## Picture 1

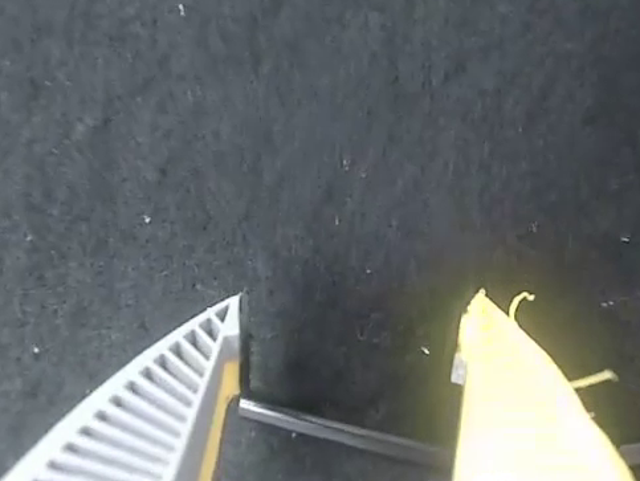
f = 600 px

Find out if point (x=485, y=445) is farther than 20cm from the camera No.
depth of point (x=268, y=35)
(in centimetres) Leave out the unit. 14.7
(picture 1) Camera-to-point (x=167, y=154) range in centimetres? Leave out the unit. 14.5
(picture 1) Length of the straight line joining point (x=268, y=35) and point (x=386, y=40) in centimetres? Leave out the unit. 2.9
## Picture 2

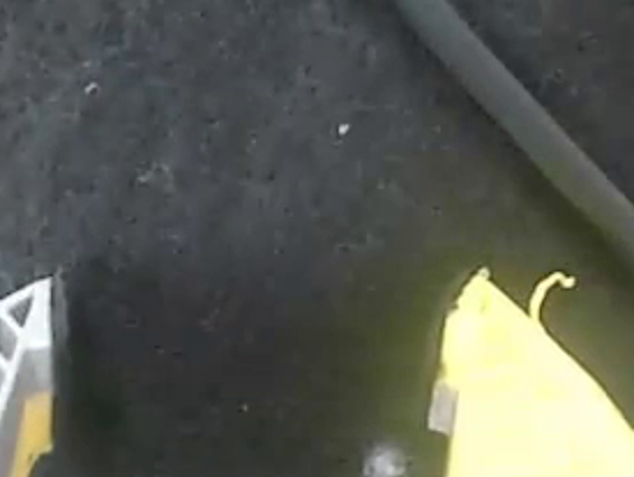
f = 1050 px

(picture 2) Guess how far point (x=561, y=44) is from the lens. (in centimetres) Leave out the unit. 12.3
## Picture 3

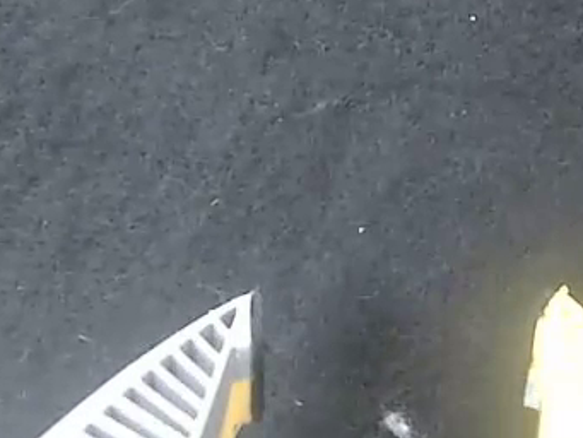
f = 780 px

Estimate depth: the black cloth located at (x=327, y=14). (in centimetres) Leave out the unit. 16.3
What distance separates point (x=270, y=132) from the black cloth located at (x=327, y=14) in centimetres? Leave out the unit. 2.8
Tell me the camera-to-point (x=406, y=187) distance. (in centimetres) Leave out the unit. 15.4
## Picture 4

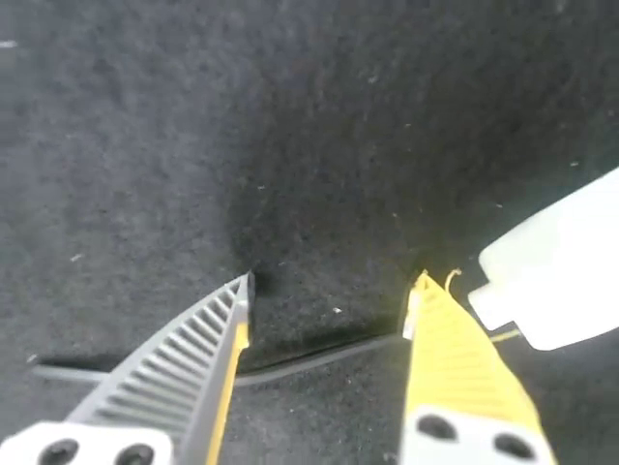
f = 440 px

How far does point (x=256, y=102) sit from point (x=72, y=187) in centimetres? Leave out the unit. 5.2
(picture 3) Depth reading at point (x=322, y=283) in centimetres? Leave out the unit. 15.1
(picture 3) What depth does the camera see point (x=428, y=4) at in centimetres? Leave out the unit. 16.2
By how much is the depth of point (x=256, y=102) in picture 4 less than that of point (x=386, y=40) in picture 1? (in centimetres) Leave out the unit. 4.0
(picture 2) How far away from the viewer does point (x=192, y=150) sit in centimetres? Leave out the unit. 12.1
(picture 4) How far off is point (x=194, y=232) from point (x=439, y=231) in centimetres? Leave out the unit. 6.7
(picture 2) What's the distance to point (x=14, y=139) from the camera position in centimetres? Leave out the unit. 11.9
